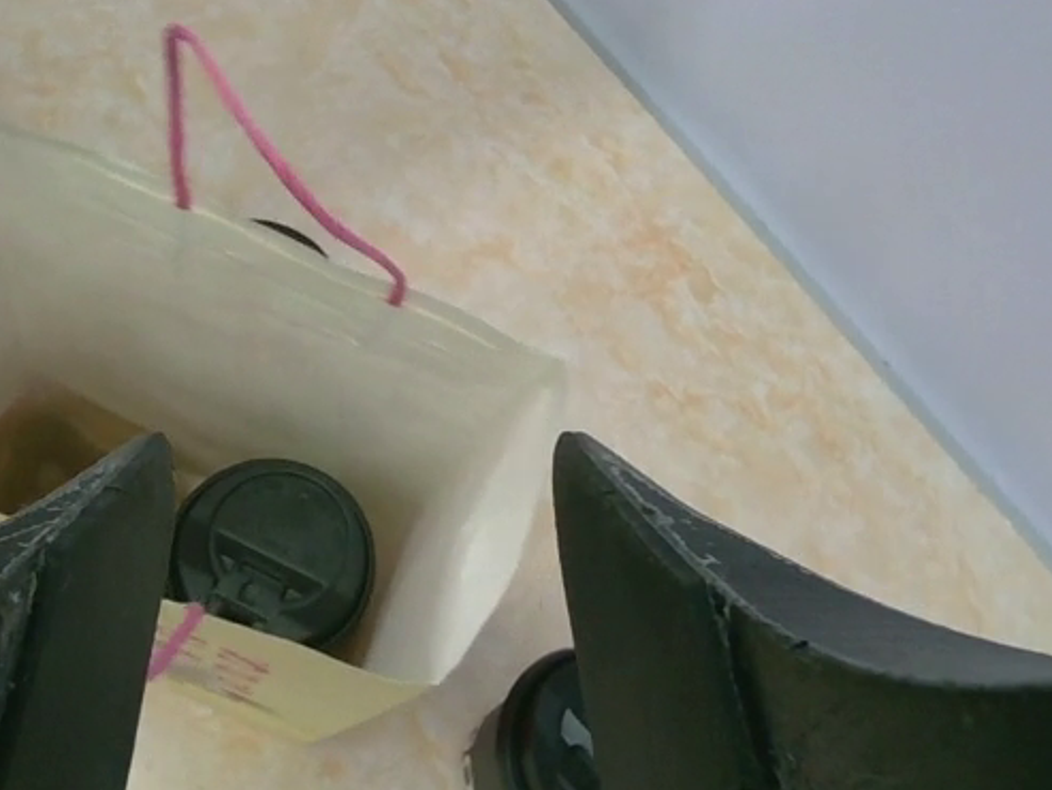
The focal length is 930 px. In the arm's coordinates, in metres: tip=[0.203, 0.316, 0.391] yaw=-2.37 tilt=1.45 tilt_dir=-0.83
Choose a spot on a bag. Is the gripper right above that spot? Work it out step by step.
Bag: pixel (84, 289)
Spot straight below the gripper: (263, 643)
Gap right in the image ~ -0.073 m
Gap up in the image ~ 0.148 m
Image right, in the arm's axes = (cos(yaw), sin(yaw)) = (cos(-2.37), sin(-2.37)) = (-0.717, -0.697)
Image up, in the arm's axes = (-sin(yaw), cos(yaw)) = (0.697, -0.717)
Move = gap right * image right + gap up * image up = -0.073 * (-0.717, -0.697) + 0.148 * (0.697, -0.717) = (0.155, -0.055) m
New position = tip + move = (0.203, 0.316) + (0.155, -0.055) = (0.358, 0.261) m
Length of the move = sqrt(0.155**2 + (-0.055)**2) = 0.164 m
Lined up (within 0.02 m)? 0.164 >= 0.02, so no
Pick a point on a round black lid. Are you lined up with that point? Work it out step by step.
Round black lid: pixel (272, 562)
Spot straight below the gripper: (263, 643)
Gap right in the image ~ 0.015 m
Gap up in the image ~ 0.062 m
Image right, in the arm's axes = (cos(yaw), sin(yaw)) = (cos(-2.37), sin(-2.37)) = (-0.717, -0.697)
Image up, in the arm's axes = (-sin(yaw), cos(yaw)) = (0.697, -0.717)
Move = gap right * image right + gap up * image up = 0.015 * (-0.717, -0.697) + 0.062 * (0.697, -0.717) = (0.032, -0.055) m
New position = tip + move = (0.203, 0.316) + (0.032, -0.055) = (0.235, 0.261) m
Length of the move = sqrt(0.032**2 + (-0.055)**2) = 0.064 m
Lined up (within 0.02 m)? 0.064 >= 0.02, so no
